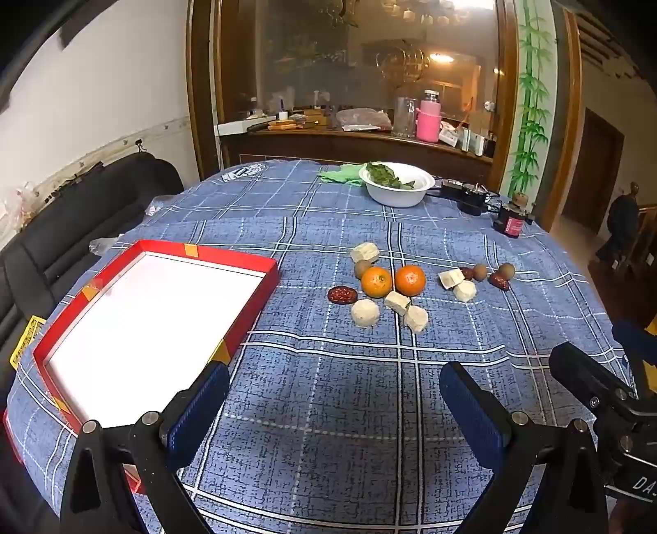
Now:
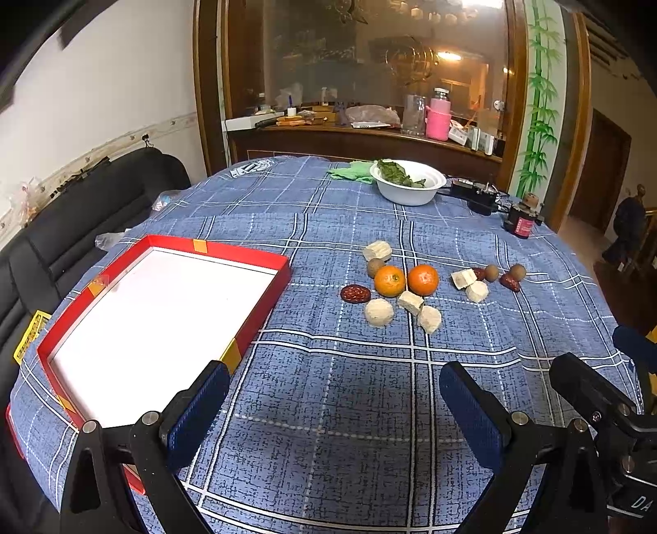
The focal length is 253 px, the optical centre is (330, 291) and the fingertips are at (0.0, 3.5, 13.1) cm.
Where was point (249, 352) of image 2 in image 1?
[238, 353]
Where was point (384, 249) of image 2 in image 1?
[372, 251]
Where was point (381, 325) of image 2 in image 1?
[368, 325]
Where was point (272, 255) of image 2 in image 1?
[260, 258]
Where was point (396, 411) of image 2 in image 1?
[382, 410]
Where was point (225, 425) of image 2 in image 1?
[214, 425]
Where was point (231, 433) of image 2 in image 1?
[221, 432]
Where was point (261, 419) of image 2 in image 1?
[250, 418]
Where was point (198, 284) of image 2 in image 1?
[189, 288]
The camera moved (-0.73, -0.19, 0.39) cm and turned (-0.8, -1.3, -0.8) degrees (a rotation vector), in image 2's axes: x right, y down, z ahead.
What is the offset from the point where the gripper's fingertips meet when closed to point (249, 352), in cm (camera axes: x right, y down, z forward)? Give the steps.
Match in image 1: (238, 353)
Lens distortion: small
With the camera's turn undone = (238, 353) rotated by (0.8, 1.3, 0.8) degrees = (244, 348)
Shift in x = 244 - 249 = -5 px, too small to triangulate
Estimated depth ~ 21.3 cm
Right of the camera ~ -7.2 cm
Down from the camera ~ 5.4 cm
From the fingertips = (right, down, depth) - fingertips = (-7.2, 5.4, 21.3) - (0.0, 3.5, 13.1) = (-7.2, 1.9, 8.2) cm
Would closing now pinch that exact spot? no
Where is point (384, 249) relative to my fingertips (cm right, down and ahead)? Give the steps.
Match in image 1: (372, 251)
Lens distortion: small
With the camera's turn undone = (372, 251) rotated by (0.8, 1.3, 0.8) degrees = (379, 248)
Shift in x = 379 - 384 = -5 px, too small to triangulate
Estimated depth ~ 29.5 cm
Right of the camera ~ 6.5 cm
Down from the camera ~ -5.0 cm
From the fingertips = (right, down, depth) - fingertips = (6.5, -5.0, 29.5) - (0.0, 3.5, 13.1) = (6.5, -8.5, 16.4) cm
Would closing now pinch that exact spot? no
